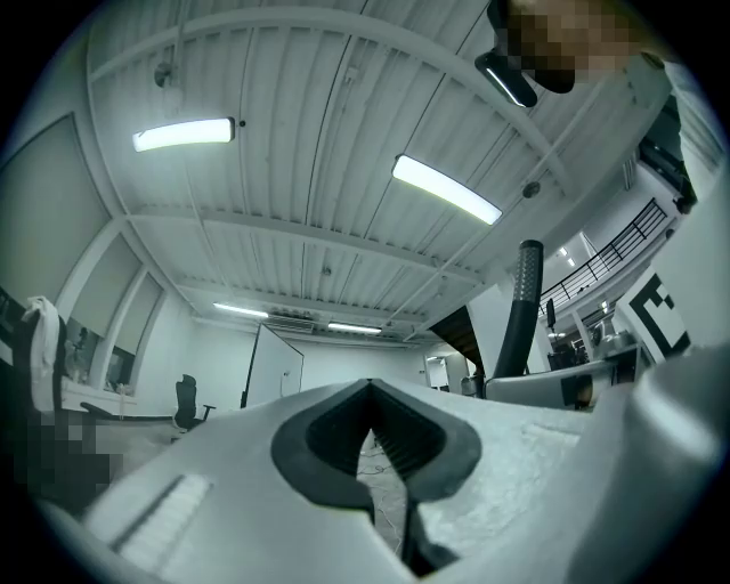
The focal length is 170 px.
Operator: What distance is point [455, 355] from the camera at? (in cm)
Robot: ~465 centimetres
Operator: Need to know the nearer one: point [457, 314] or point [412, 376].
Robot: point [457, 314]
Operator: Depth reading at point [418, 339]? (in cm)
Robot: ~462 centimetres
